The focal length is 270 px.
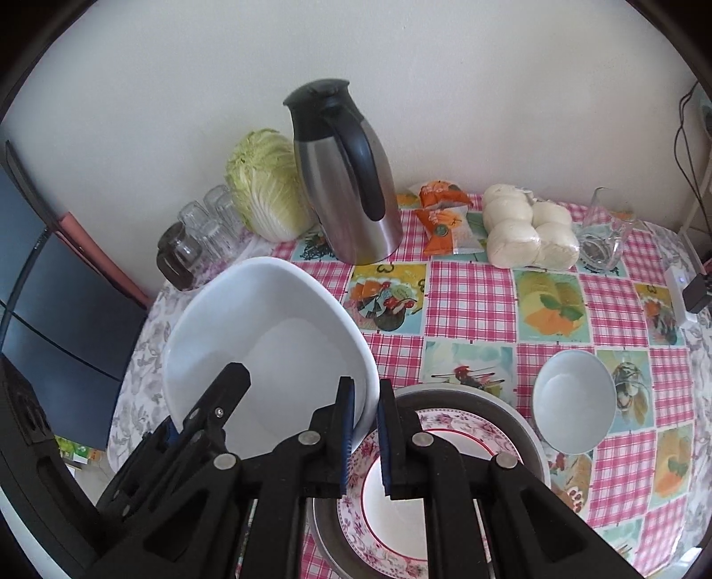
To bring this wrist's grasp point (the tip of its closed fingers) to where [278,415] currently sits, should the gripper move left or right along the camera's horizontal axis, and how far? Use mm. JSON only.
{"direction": "left", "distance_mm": 53}

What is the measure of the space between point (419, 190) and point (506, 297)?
0.255 metres

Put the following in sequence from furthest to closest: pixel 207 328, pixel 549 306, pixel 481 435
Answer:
pixel 549 306 > pixel 481 435 > pixel 207 328

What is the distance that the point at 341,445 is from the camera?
0.077 m

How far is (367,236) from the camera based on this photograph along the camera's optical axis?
0.389 meters

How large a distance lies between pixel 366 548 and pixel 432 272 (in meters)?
0.363

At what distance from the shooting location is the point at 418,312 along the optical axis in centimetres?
36.6

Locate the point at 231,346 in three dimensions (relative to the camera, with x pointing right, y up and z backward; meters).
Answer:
(-0.082, -0.021, -0.158)

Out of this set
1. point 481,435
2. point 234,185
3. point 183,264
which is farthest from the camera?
point 183,264

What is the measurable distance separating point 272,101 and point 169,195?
18.23 inches

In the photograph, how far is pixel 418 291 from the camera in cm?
38.3

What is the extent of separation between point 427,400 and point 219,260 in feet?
1.607

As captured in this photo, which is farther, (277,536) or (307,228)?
(307,228)

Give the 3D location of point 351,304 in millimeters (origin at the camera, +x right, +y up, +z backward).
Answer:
(-14, 12, -397)

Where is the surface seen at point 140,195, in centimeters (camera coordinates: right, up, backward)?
(-71.3, 38.1, -60.2)

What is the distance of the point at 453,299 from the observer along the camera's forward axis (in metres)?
0.360

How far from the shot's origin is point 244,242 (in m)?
0.523

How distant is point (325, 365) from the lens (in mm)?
154

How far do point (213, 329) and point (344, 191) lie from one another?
9.93 inches

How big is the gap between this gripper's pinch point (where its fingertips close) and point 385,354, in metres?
0.222

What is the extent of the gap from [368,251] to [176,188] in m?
0.614

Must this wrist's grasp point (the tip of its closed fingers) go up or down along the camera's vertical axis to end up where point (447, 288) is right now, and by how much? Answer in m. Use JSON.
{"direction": "up", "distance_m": 0.071}

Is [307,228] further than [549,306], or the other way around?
[307,228]

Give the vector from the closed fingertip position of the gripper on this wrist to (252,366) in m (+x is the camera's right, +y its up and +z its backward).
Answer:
(-0.074, 0.001, -0.042)

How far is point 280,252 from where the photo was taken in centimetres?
49.9

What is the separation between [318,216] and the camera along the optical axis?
374mm
